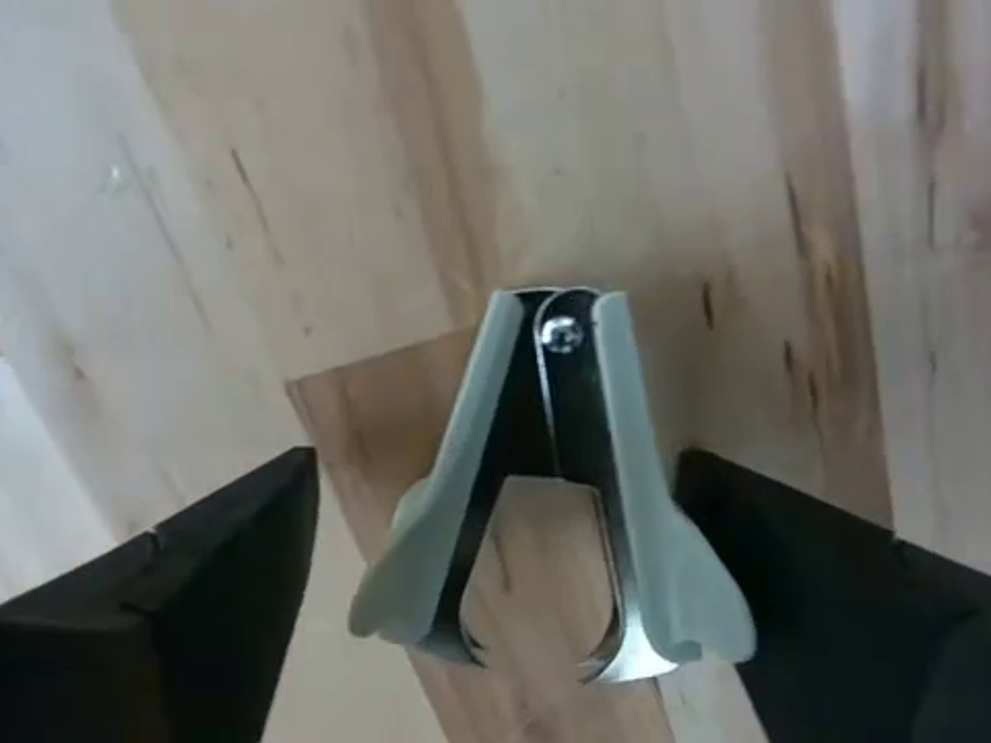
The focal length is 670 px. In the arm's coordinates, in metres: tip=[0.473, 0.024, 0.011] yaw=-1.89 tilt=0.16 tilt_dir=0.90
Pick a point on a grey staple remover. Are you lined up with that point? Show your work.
Grey staple remover: at (579, 424)
Where the gripper would land: (505, 493)
Offset right in the image ≈ 0.010 m
Offset up in the image ≈ 0.020 m
Image right, in the arm's axes = (cos(yaw), sin(yaw)) = (cos(-1.89), sin(-1.89)) = (-0.314, -0.949)
Image up, in the arm's axes = (-sin(yaw), cos(yaw)) = (0.949, -0.314)
Move = offset right × image right + offset up × image up = 0.010 × (-0.314, -0.949) + 0.020 × (0.949, -0.314) = (0.016, -0.016) m
Target = tip + move = (0.473, 0.024) + (0.016, -0.016) = (0.489, 0.008) m
Length of the move = √(0.016² + (-0.016)²) = 0.023 m
Lined up (within 0.02 m)? 0.023 ≥ 0.02, so no
